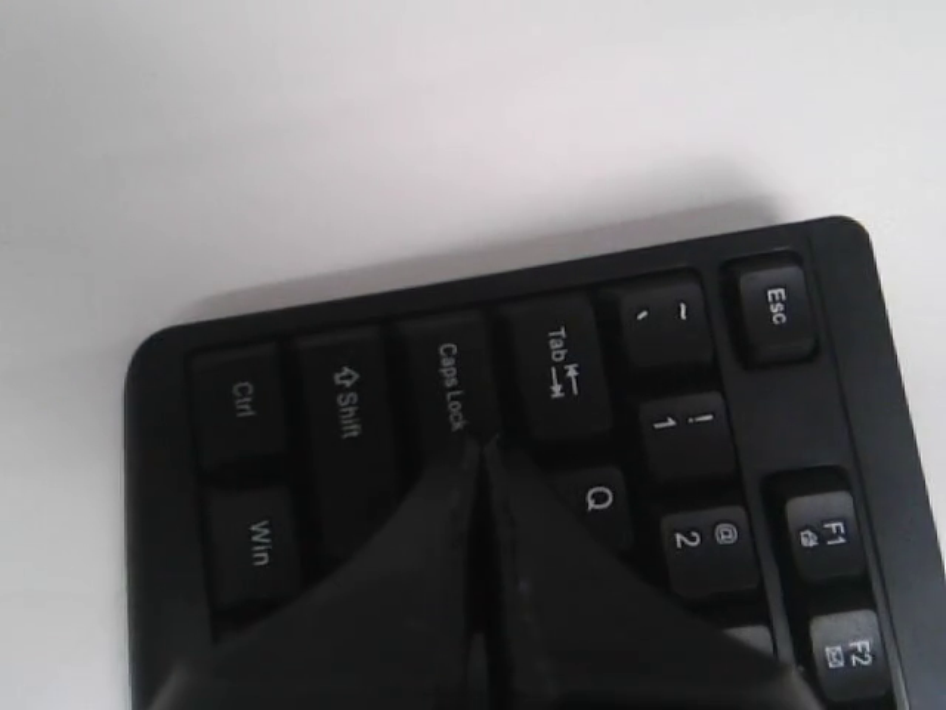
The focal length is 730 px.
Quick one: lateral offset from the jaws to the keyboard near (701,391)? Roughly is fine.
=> right by 0.04m
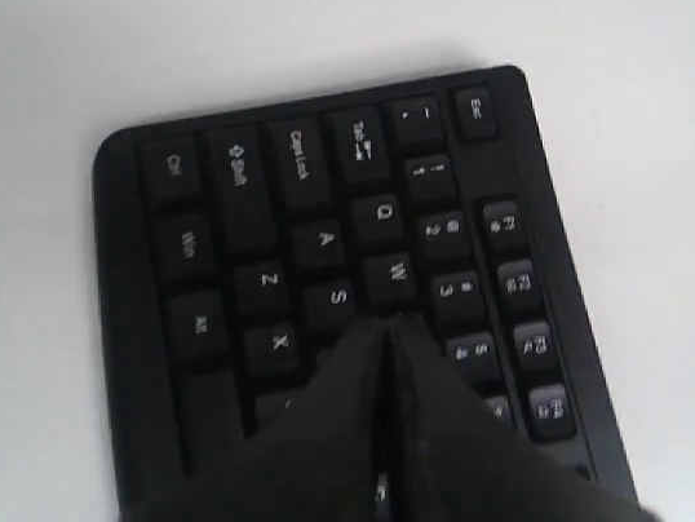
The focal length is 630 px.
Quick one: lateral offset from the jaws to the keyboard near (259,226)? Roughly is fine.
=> left by 0.04m
